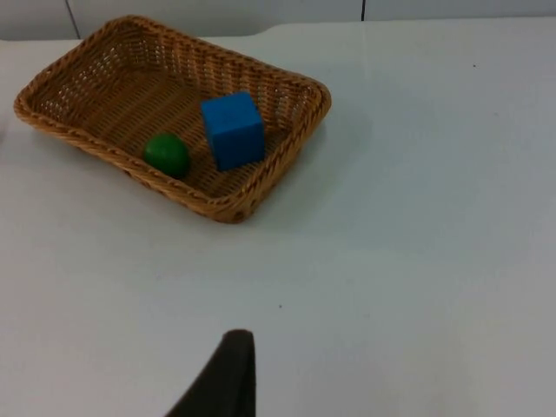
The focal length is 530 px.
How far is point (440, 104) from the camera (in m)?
0.60
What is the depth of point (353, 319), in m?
0.44
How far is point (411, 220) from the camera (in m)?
0.50
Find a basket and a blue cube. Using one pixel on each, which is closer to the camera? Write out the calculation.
Basket: at (229, 206), depth ≈ 44.1 cm
Blue cube: at (233, 130), depth ≈ 49.6 cm
Compare the depths: 44.1 < 49.6
Closer to the camera: basket
